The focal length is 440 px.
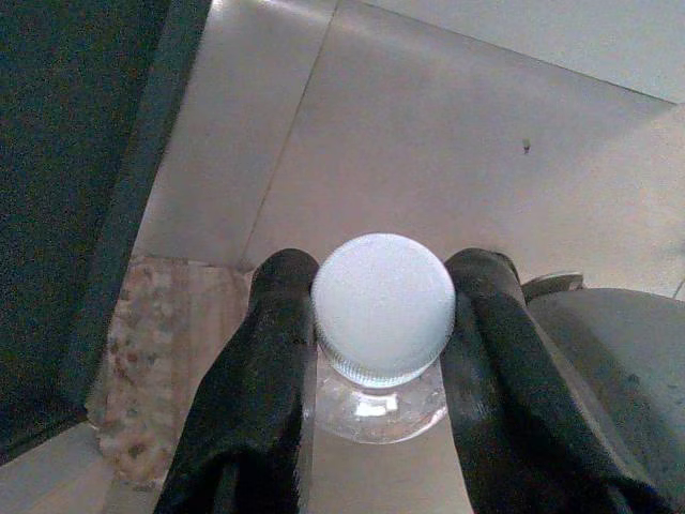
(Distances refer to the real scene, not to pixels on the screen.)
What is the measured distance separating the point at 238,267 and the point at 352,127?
0.294 meters

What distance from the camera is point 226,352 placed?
0.072m

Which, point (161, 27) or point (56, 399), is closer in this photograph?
point (161, 27)

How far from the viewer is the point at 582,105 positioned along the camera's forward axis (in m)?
0.574

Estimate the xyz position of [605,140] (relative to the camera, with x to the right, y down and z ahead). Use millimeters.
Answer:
(342, -152, 573)

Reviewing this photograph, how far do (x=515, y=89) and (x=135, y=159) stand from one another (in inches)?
23.20

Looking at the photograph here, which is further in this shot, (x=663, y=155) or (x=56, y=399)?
(x=56, y=399)

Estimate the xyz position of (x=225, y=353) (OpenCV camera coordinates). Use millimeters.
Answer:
(-20, 16, 72)

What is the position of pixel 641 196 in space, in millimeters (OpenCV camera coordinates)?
(389, -78, 571)

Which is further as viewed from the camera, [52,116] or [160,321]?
[160,321]

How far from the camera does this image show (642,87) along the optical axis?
1.785ft

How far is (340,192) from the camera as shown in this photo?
67.2cm

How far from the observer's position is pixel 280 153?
688 millimetres

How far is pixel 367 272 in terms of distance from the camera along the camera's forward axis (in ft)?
0.280

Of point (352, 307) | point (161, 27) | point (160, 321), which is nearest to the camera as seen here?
point (352, 307)

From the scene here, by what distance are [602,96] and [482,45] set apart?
17.1 cm

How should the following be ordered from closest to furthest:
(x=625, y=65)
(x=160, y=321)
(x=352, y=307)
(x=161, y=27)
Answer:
(x=352, y=307) → (x=625, y=65) → (x=161, y=27) → (x=160, y=321)

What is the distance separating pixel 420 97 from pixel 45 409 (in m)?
0.839

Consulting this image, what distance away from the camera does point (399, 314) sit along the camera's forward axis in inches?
3.29

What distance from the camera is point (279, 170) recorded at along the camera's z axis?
69.2 centimetres

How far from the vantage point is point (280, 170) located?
2.268 feet

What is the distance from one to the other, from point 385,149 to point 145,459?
0.707m

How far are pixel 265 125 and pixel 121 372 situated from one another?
0.532m
